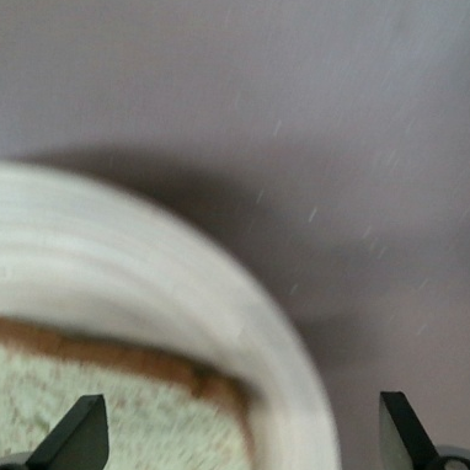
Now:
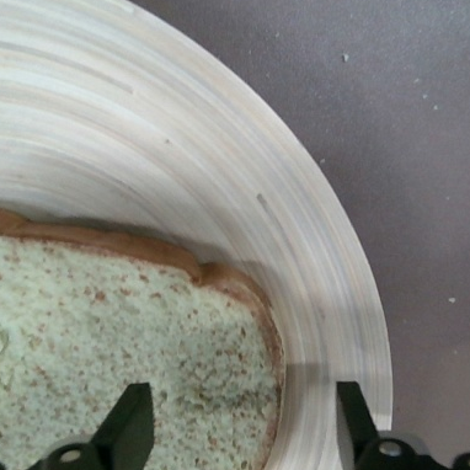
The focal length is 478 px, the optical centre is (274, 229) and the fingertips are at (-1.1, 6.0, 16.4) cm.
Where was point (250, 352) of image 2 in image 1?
[232, 447]
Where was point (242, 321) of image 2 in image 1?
[227, 425]
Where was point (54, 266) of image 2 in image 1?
[87, 380]
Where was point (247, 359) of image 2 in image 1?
[229, 452]
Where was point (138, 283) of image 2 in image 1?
[150, 395]
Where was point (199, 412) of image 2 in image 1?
out of view
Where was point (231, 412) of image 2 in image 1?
out of view
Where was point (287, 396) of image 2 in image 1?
out of view
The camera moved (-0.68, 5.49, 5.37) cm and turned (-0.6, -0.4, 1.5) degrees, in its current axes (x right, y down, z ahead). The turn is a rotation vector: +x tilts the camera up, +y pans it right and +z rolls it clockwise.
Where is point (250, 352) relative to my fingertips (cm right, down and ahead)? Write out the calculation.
In image 1: (232, 447)
Lens distortion: small
With the camera's turn undone = (232, 447) rotated by (0.6, 0.4, -1.5) degrees = (241, 442)
Disparity in y = 442 - 352 = 90 px
Pixels from centre = 442 - 229 = 213 px
Depth = (focal length * move down - pixels from centre * move ahead) / disparity = (478 * 5.49 - 213 * 5.37) / 90 = (2624.22 - 1143.81) / 90 = 1480.41 / 90 = 16.4 cm
Right of the camera = (x - centre x) * depth / focal length = (250 - 274) * 16.4 / 478 = -0.8 cm
Down from the camera = (y - centre y) * depth / focal length = (352 - 229) * 16.4 / 478 = 4.2 cm
Offset = (right, down, depth) - fingertips = (-0.8, 4.2, 16.4) - (-1.1, 6.0, 16.4) = (0.3, -1.8, 0.0) cm
Is that point where the fingertips would close? maybe
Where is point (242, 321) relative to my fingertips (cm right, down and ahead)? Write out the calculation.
In image 1: (227, 425)
Lens distortion: small
With the camera's turn undone = (227, 425) rotated by (0.6, 0.4, -1.5) degrees = (236, 420)
Disparity in y = 420 - 321 = 99 px
Pixels from centre = 420 - 229 = 191 px
Depth = (focal length * move down - pixels from centre * move ahead) / disparity = (478 * 5.49 - 191 * 5.37) / 99 = (2624.22 - 1025.67) / 99 = 1598.55 / 99 = 16.1 cm
Right of the camera = (x - centre x) * depth / focal length = (242 - 274) * 16.1 / 478 = -1.1 cm
Down from the camera = (y - centre y) * depth / focal length = (321 - 229) * 16.1 / 478 = 3.1 cm
Offset = (right, down, depth) - fingertips = (-1.1, 3.1, 16.1) - (-1.1, 6.0, 16.4) = (0.0, -2.9, -0.3) cm
Is that point where the fingertips would close? no
